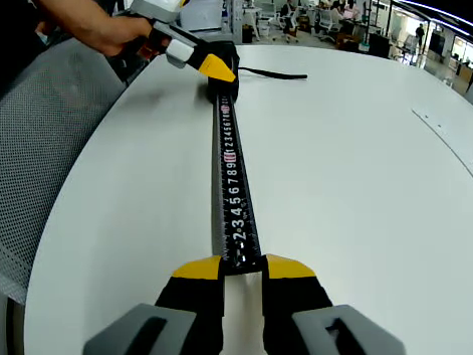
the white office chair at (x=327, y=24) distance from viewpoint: 402 cm
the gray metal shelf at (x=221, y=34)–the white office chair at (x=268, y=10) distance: 438 cm
